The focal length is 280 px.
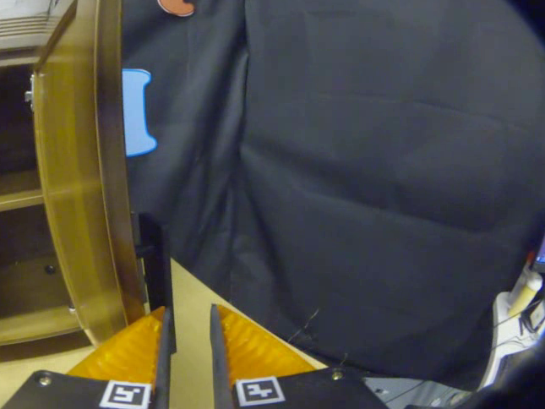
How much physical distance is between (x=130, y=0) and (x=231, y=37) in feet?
1.301

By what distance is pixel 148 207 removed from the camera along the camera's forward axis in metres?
0.803

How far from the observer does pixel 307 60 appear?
74.7 cm

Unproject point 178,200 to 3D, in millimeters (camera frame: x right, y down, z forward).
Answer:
(-317, -14, 878)

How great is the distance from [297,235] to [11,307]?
2.770 feet

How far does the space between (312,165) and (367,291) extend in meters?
0.479

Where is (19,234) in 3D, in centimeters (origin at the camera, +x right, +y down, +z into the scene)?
(-61.4, 9.6, 44.8)

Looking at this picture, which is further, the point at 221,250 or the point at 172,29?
the point at 221,250

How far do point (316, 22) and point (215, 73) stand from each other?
16.28 inches

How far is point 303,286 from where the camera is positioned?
3.061ft

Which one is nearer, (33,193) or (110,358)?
(110,358)

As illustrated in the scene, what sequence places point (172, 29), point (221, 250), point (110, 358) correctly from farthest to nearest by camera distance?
point (221, 250), point (172, 29), point (110, 358)

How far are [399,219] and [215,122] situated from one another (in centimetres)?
69.0

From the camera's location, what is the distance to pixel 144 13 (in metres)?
0.607

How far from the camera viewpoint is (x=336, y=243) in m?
0.826

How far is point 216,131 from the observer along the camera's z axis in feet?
2.974

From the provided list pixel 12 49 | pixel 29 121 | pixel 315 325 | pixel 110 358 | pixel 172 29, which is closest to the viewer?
pixel 110 358

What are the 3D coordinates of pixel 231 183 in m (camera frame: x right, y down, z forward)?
(-0.153, -0.089, 1.021)

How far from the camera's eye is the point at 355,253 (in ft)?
2.617

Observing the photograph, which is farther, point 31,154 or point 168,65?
point 168,65

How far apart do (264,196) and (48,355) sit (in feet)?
2.762

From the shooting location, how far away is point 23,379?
0.789ft

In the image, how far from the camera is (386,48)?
61.3 centimetres
